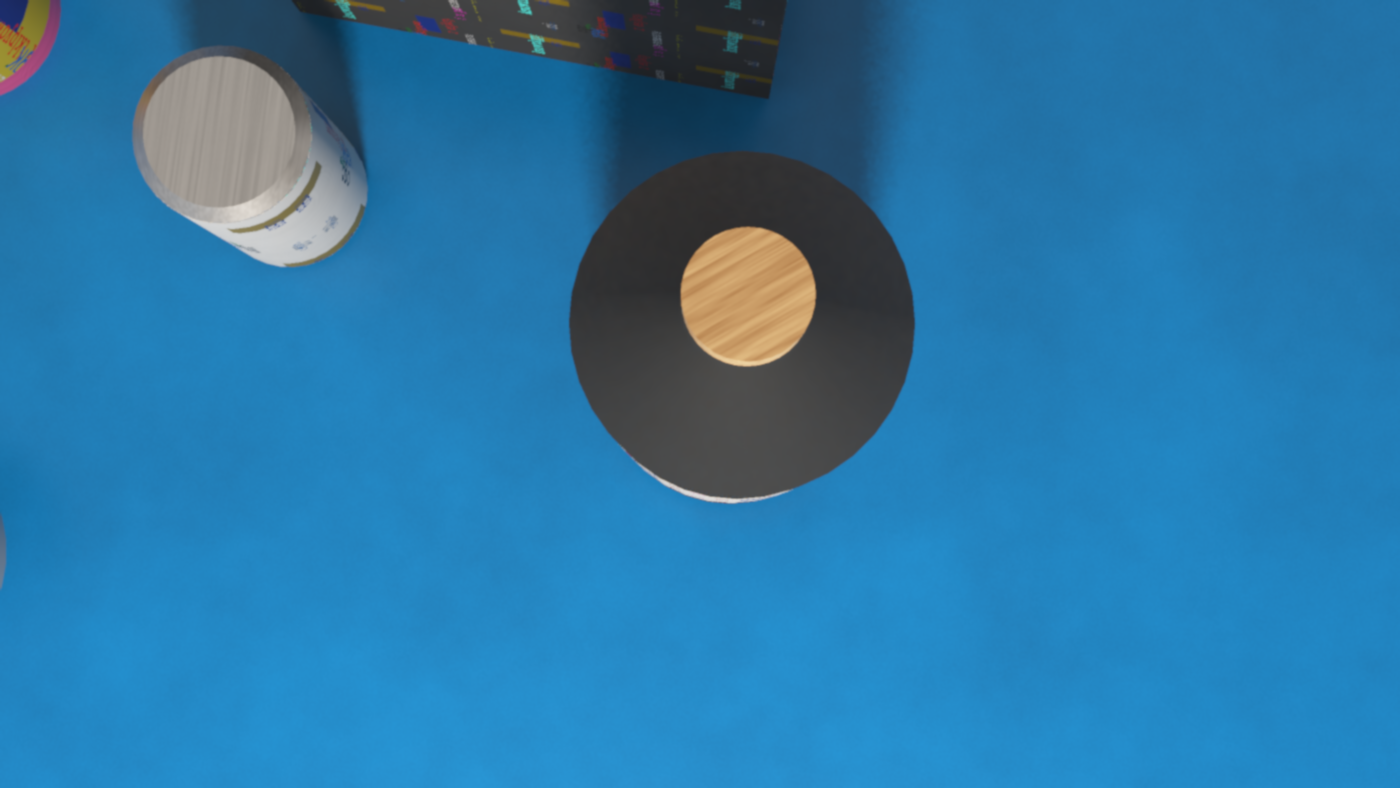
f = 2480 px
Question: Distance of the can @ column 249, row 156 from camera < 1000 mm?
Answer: yep

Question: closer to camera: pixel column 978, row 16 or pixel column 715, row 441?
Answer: pixel column 715, row 441

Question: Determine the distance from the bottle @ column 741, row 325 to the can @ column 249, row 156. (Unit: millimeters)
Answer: 236 mm

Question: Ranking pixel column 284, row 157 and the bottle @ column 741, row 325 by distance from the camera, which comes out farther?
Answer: pixel column 284, row 157

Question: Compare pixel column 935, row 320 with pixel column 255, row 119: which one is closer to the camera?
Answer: pixel column 255, row 119

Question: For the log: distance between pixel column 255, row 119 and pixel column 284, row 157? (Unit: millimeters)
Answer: 14 mm

